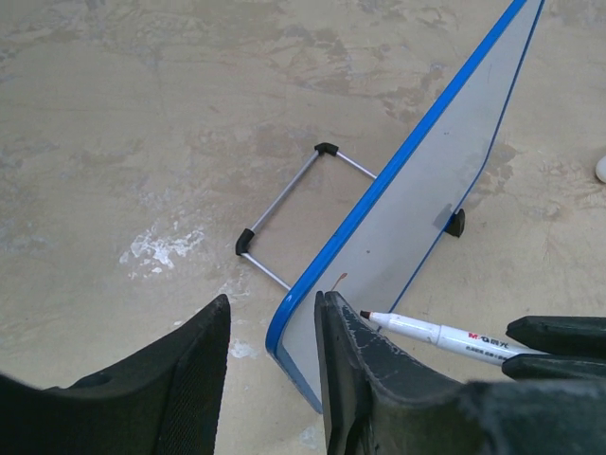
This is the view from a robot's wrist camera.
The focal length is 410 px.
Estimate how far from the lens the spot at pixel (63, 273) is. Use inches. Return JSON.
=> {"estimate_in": 14.2}
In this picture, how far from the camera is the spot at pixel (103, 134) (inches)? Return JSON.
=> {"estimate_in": 16.4}
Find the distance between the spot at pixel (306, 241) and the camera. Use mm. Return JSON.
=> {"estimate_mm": 397}
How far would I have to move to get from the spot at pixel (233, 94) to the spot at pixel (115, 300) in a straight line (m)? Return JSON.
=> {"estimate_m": 0.249}
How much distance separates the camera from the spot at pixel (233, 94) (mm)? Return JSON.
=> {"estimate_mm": 452}
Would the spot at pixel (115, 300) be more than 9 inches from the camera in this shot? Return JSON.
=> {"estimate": true}
